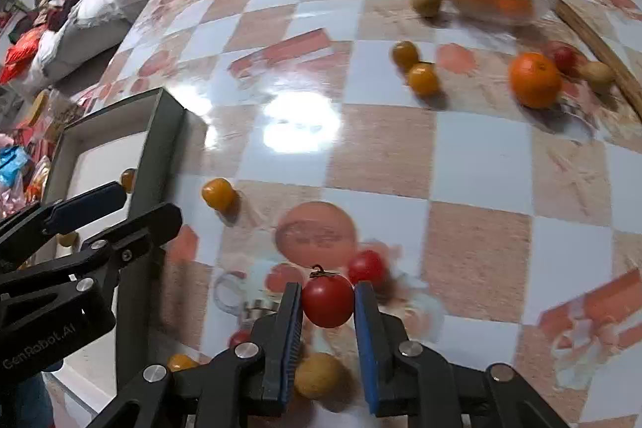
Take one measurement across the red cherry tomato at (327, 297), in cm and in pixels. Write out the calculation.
Real span: about 2.2 cm
Edges: (327, 273), (327, 328)
Span in the image = 328 - 273 = 55 px
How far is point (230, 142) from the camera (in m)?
0.221
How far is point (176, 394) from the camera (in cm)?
6.1
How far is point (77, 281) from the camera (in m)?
0.076
